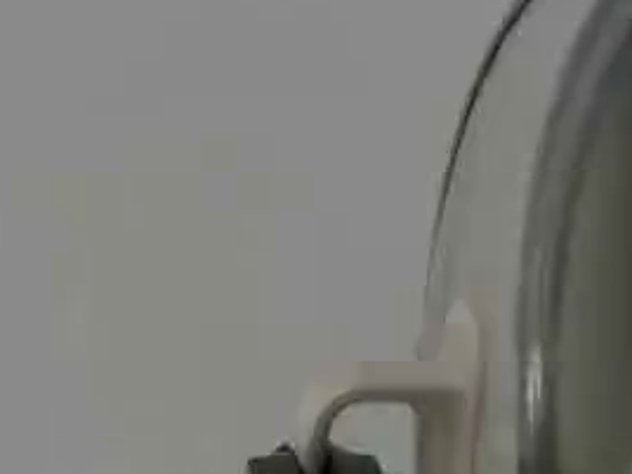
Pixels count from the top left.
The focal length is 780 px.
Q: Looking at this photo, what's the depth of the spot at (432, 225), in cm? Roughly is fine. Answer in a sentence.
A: The spot at (432, 225) has a depth from the camera of 48 cm.
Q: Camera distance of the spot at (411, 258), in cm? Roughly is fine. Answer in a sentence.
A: The depth of the spot at (411, 258) is 48 cm.
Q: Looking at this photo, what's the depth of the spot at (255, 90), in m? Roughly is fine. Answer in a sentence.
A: The distance between the lens and the spot at (255, 90) is 0.49 m.
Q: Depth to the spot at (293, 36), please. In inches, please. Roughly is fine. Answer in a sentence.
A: Looking through the camera, the spot at (293, 36) is about 19 in away.
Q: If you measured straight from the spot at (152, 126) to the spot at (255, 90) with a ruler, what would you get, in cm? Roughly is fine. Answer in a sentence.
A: The distance of the spot at (152, 126) from the spot at (255, 90) is about 7 cm.
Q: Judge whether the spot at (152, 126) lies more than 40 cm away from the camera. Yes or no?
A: yes
